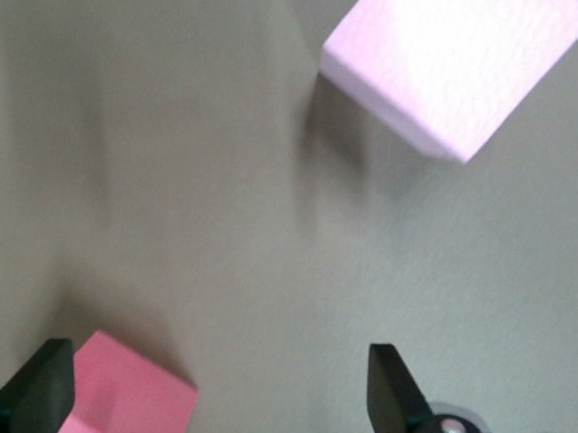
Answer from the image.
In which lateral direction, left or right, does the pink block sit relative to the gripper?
Right, I think.
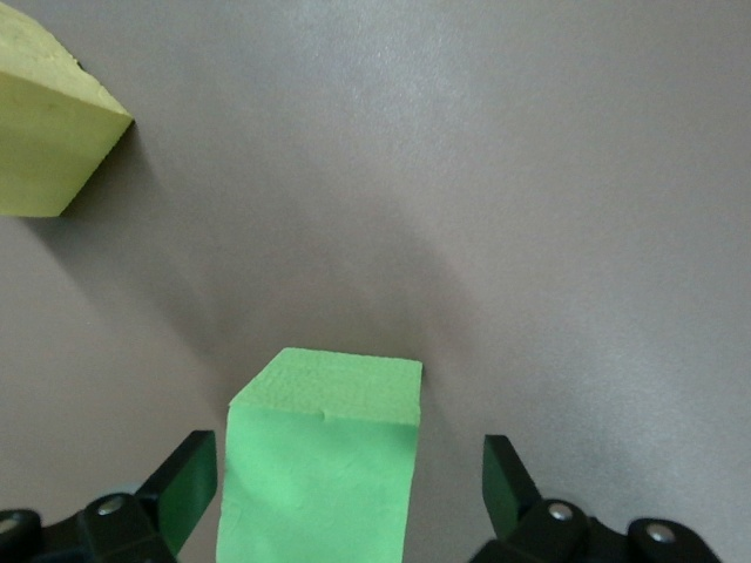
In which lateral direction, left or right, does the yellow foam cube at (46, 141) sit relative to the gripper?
Left, I think.
